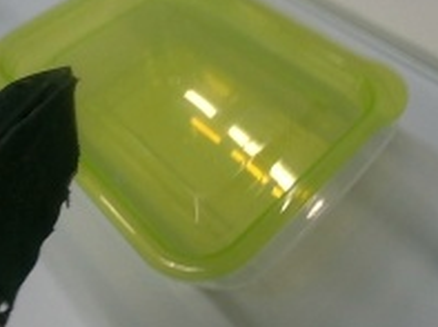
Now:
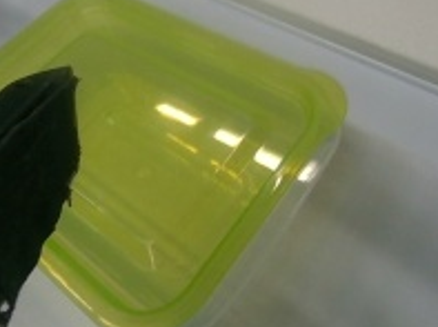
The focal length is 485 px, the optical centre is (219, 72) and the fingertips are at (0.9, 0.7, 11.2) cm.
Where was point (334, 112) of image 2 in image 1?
[394, 104]
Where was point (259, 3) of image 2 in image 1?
out of view
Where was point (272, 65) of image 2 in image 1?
[336, 52]
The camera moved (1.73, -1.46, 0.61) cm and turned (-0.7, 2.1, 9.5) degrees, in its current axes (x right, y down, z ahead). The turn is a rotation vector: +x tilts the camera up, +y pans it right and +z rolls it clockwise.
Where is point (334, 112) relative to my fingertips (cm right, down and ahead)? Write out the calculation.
Match in image 1: (394, 104)
Lens distortion: small
Without the rotation = (394, 104) rotated by (0.7, -2.1, -9.5) degrees = (377, 70)
Shift in x = 377 - 334 = 43 px
Pixels from centre = 377 - 219 = 158 px
Depth = (focal length * move right - pixels from centre * move ahead) / shift = (485 * 1.73 - 158 * 0.61) / 43 = (839.05 - 96.38) / 43 = 742.67 / 43 = 17.3 cm
Right of the camera = (x - centre x) * depth / focal length = (334 - 219) * 17.3 / 485 = 4.1 cm
Down from the camera = (y - centre y) * depth / focal length = (112 - 72) * 17.3 / 485 = 1.4 cm
Offset = (right, down, depth) - fingertips = (4.1, 1.4, 17.3) - (0.9, 0.7, 11.2) = (3.2, 0.7, 6.1) cm
Would closing now pinch that exact spot? no
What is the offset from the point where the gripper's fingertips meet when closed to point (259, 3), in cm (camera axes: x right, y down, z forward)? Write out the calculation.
Match in image 1: out of view, so can't triangulate
Estimated depth ≈ 27.6 cm
Right of the camera = (x - centre x) * depth / focal length = (259 - 219) * 27.6 / 485 = 2.3 cm
Down from the camera = (y - centre y) * depth / focal length = (3 - 72) * 27.6 / 485 = -3.9 cm
Offset = (right, down, depth) - fingertips = (2.3, -3.9, 27.6) - (0.9, 0.7, 11.2) = (1.4, -4.6, 16.4) cm
Would closing now pinch that exact spot? no
